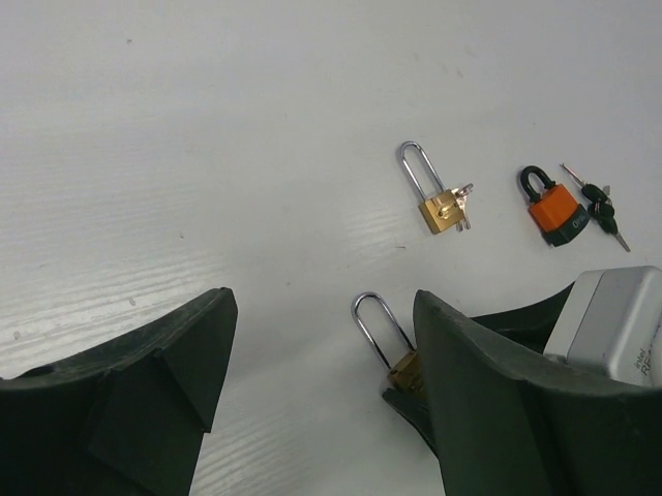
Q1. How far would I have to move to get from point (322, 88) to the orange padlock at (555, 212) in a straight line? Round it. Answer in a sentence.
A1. The distance separating point (322, 88) and the orange padlock at (555, 212) is roughly 0.23 meters.

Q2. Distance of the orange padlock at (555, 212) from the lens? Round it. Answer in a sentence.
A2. The range from the camera to the orange padlock at (555, 212) is 0.35 meters.

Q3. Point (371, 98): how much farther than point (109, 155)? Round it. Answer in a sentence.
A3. The range offset of point (371, 98) beyond point (109, 155) is 0.09 meters.

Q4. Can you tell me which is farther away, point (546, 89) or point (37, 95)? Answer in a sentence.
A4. Checking point (546, 89) against point (37, 95), the farther from the camera turns out to be point (546, 89).

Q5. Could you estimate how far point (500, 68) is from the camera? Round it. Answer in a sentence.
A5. Seen from the camera, point (500, 68) lies at a depth of 0.39 meters.

